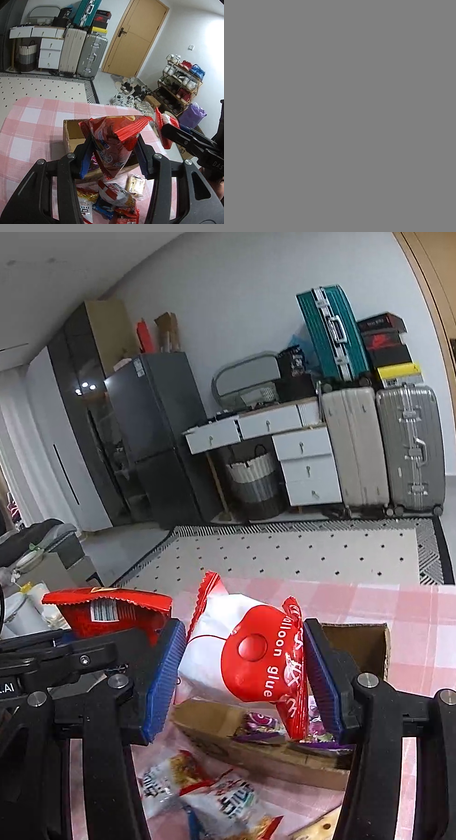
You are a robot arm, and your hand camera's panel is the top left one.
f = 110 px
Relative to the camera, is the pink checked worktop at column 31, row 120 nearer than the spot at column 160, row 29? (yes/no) Yes.
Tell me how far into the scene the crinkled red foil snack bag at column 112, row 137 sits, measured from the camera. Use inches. 3.2 in.
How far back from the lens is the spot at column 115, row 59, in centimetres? 210.0 cm.
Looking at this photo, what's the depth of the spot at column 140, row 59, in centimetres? 226.6 cm.
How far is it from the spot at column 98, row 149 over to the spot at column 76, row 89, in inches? 54.9 in.
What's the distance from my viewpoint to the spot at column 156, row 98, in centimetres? 169.5 cm.
